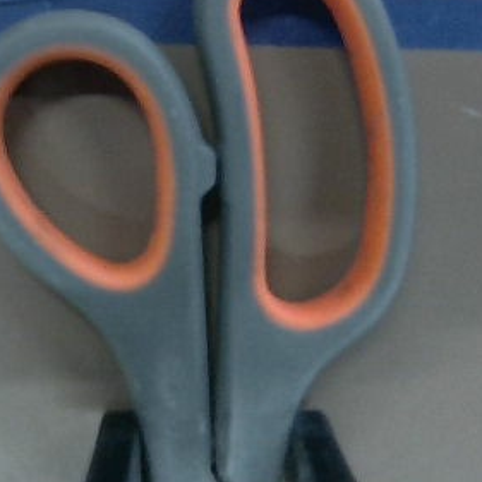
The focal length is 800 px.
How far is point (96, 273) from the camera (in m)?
0.139
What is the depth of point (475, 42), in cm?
14.6
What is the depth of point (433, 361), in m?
0.154
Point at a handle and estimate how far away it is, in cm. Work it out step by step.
Position in the image: (278, 342)
Edges: (223, 227), (413, 218)
Apparent size = √((413 − 223)² + (227 − 218)²) = 190 px
True size ≈ 3.6 cm
Distance = focal length × true size / apparent size = 800 × 3.6 / 190 = 15.2 cm
